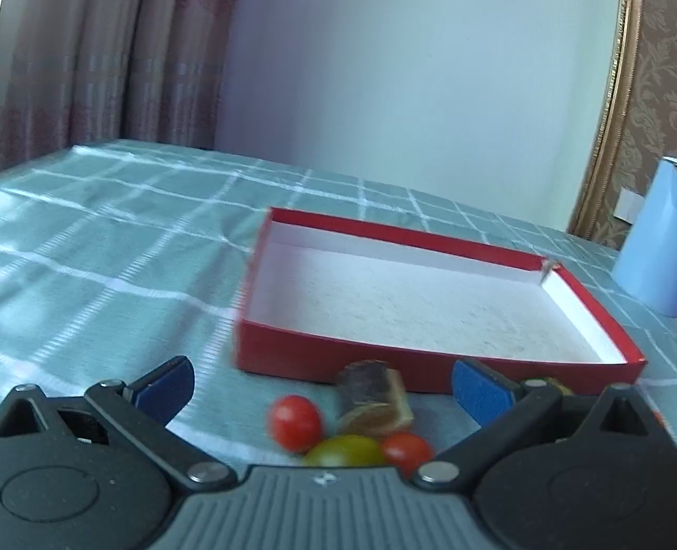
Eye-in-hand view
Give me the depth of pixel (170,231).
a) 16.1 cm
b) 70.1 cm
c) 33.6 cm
c

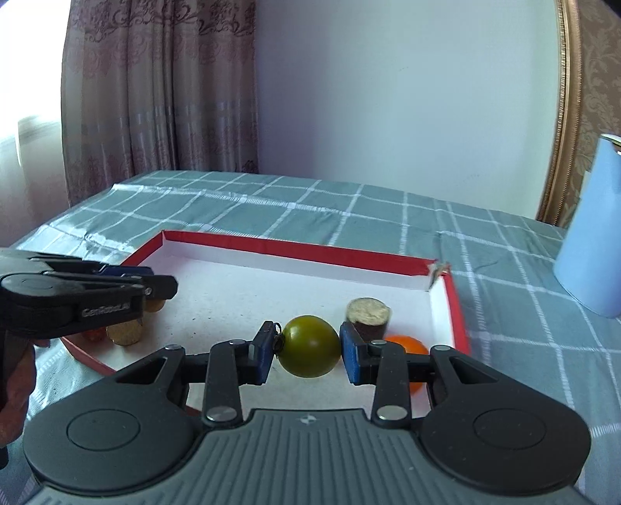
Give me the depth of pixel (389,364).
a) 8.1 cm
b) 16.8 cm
a

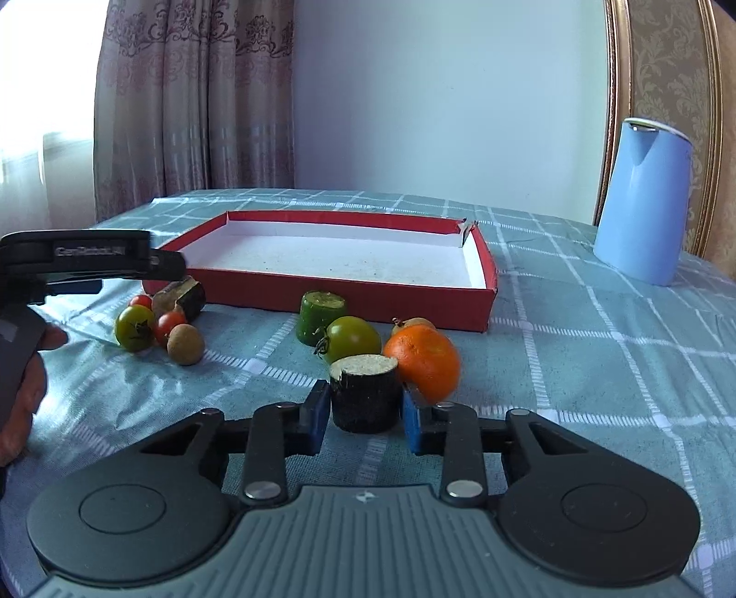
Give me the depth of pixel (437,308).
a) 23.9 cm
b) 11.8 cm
a

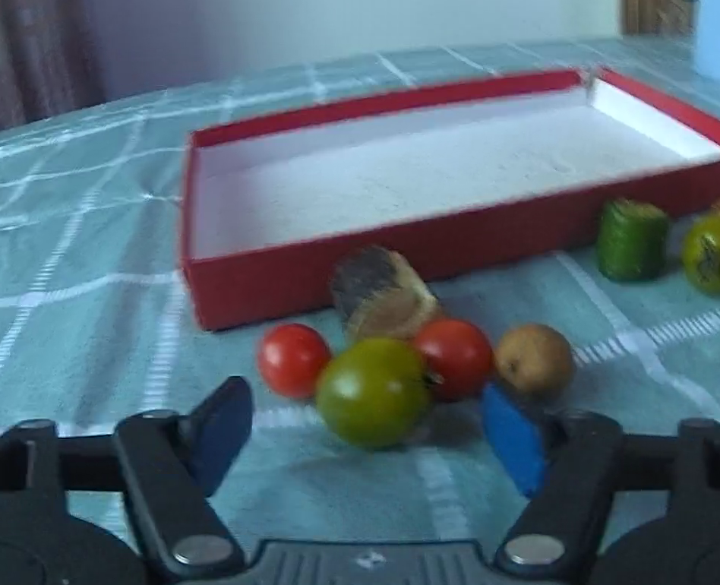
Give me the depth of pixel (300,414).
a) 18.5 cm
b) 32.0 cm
a

